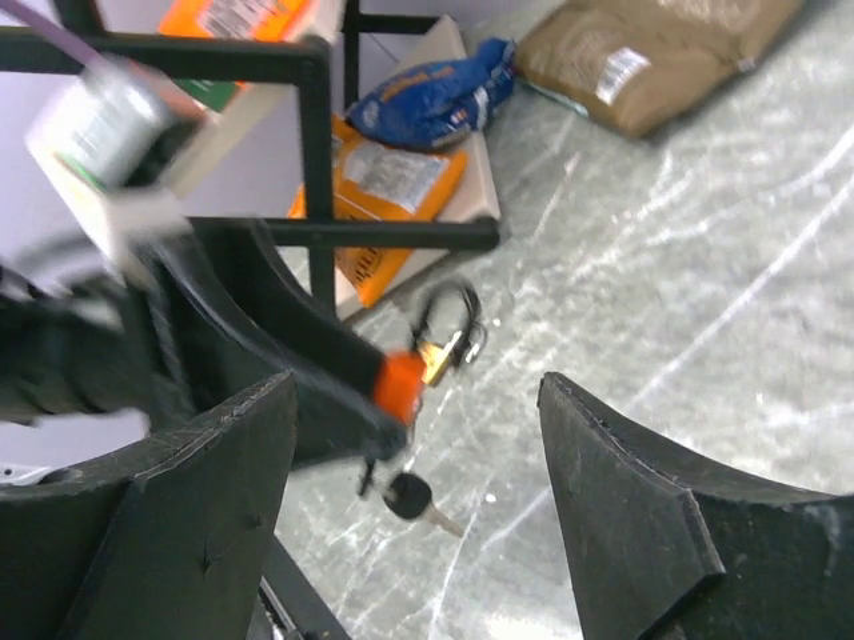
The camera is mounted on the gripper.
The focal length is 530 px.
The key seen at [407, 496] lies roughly 0.130 m from the fingertips.
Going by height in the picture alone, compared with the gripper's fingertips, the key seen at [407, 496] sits lower.
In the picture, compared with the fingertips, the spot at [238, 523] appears lower.
